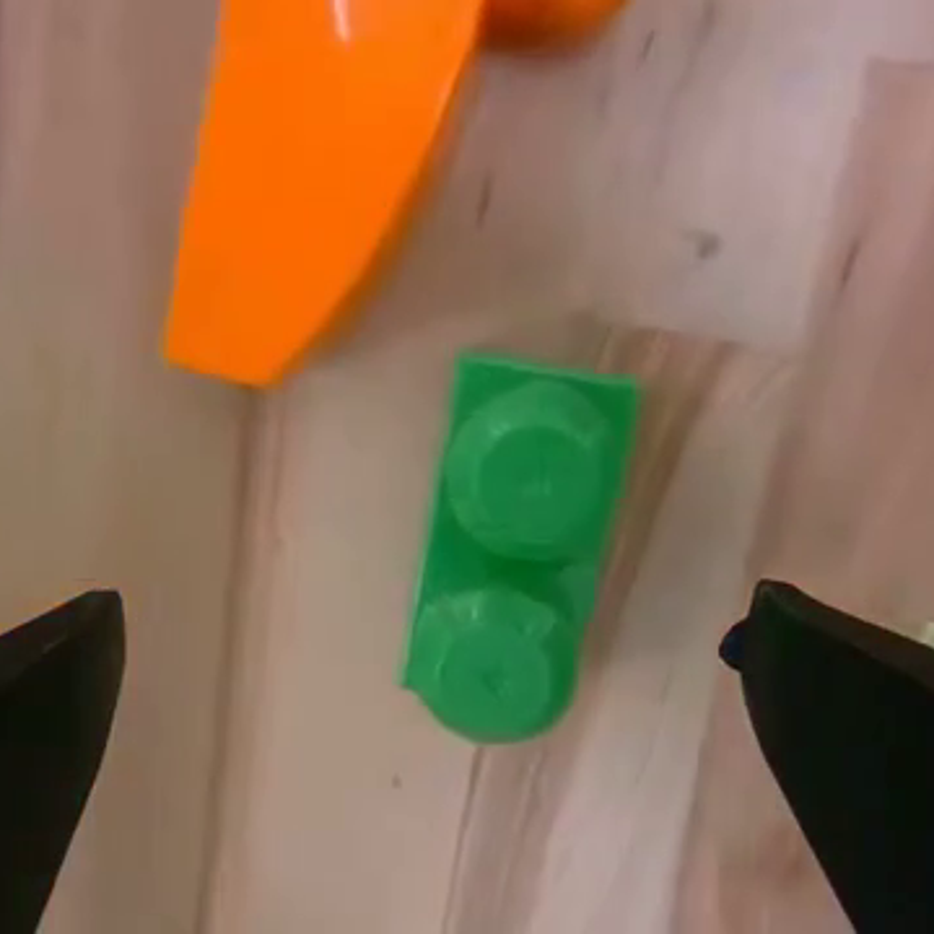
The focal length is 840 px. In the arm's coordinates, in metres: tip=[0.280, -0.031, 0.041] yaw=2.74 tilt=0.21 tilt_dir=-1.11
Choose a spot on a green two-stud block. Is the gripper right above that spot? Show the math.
Green two-stud block: at (517, 548)
Where the gripper would land: (443, 556)
Gap right in the image: about 0.011 m
Gap up in the image: about 0.004 m
Image right, in the arm's axes = (cos(yaw), sin(yaw)) = (cos(2.74), sin(2.74)) = (-0.920, 0.391)
Image up, in the arm's axes = (-sin(yaw), cos(yaw)) = (-0.391, -0.920)
Move = gap right * image right + gap up * image up = 0.011 * (-0.920, 0.391) + 0.004 * (-0.391, -0.920) = (-0.012, 0.001) m
New position = tip + move = (0.280, -0.031) + (-0.012, 0.001) = (0.268, -0.030) m
Distance to move = sqrt((-0.012)^2 + 0.001^2) = 0.012 m
Lined up (within 0.02 m)? 0.012 < 0.02, so yes
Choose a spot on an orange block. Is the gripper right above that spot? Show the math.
Orange block: at (291, 180)
Where the gripper would land: (443, 556)
Gap right in the image: about -0.024 m
Gap up in the image: about 0.058 m
Image right, in the arm's axes = (cos(yaw), sin(yaw)) = (cos(2.74), sin(2.74)) = (-0.920, 0.391)
Image up, in the arm's axes = (-sin(yaw), cos(yaw)) = (-0.391, -0.920)
Move = gap right * image right + gap up * image up = -0.024 * (-0.920, 0.391) + 0.058 * (-0.391, -0.920) = (-0.001, -0.063) m
New position = tip + move = (0.280, -0.031) + (-0.001, -0.063) = (0.279, -0.094) m
Distance to move = sqrt((-0.001)^2 + (-0.063)^2) = 0.063 m
Lined up (within 0.02 m)? 0.063 >= 0.02, so no
